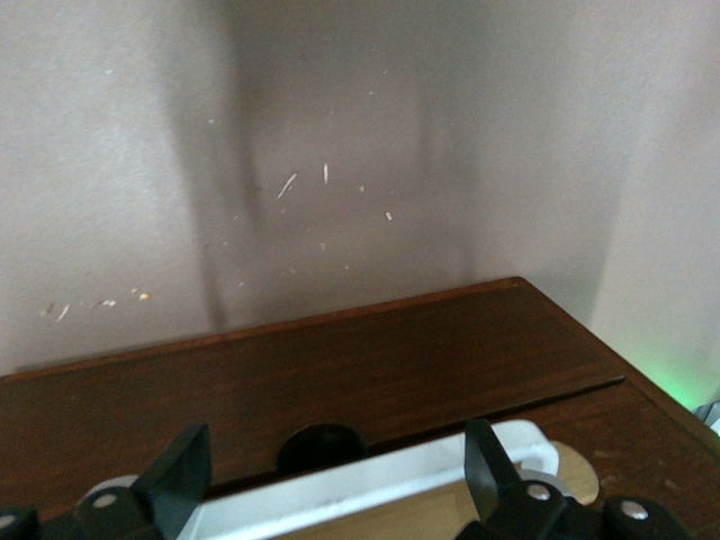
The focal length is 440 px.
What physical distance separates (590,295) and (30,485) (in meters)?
0.374

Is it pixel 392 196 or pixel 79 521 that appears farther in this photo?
pixel 392 196

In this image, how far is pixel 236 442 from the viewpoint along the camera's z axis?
19.8 cm

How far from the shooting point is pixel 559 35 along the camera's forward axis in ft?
0.814

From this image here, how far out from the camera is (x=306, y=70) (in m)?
0.221

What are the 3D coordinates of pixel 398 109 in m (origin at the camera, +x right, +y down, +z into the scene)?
(0.020, -0.092, 0.243)

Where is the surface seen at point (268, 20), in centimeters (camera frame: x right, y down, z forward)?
(-4.5, -12.1, 20.6)

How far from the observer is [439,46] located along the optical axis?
0.765 ft

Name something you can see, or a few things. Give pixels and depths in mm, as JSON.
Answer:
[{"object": "white handle", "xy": [371, 489], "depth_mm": 140}]

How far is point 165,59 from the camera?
0.661ft

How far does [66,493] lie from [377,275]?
19.4 cm

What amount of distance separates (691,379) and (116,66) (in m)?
0.563

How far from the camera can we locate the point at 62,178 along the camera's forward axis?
0.694ft

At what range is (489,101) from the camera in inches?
10.05

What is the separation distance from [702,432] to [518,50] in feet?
0.704

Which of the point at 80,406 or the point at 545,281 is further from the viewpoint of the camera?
the point at 545,281

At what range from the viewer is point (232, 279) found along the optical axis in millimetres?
261

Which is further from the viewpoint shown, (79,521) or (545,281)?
(545,281)
